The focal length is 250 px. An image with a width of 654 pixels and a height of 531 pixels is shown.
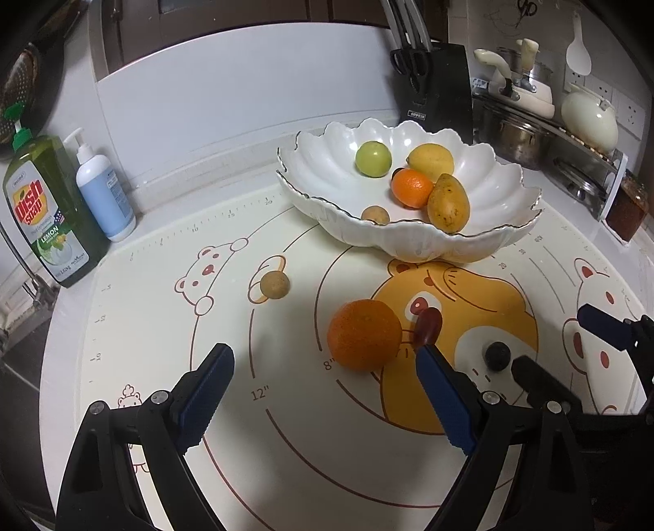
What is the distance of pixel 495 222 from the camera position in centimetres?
22.5

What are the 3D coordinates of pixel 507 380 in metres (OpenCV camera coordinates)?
(0.133, 0.075, 0.135)

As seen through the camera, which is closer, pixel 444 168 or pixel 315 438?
pixel 315 438

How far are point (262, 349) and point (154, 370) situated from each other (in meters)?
0.096

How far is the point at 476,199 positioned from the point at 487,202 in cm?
1.7

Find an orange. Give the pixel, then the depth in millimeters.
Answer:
[363,334], 139 millimeters

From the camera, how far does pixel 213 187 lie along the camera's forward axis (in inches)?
13.95

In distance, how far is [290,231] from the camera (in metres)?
0.258

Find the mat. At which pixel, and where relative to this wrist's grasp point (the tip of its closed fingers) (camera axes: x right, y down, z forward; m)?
(163, 327), offset (-0.141, 0.009, 0.056)

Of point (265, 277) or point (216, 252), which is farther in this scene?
point (216, 252)

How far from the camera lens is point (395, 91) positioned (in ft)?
1.312

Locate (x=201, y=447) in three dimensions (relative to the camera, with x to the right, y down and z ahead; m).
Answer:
(-0.080, 0.111, 0.122)

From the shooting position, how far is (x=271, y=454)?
0.121 metres

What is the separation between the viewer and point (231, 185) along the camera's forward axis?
350 millimetres

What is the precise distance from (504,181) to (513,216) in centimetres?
6.9

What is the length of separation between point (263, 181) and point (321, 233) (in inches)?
6.31

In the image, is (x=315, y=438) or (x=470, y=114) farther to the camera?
(x=470, y=114)

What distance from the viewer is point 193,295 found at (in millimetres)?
208

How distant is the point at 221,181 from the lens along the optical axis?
1.194 ft
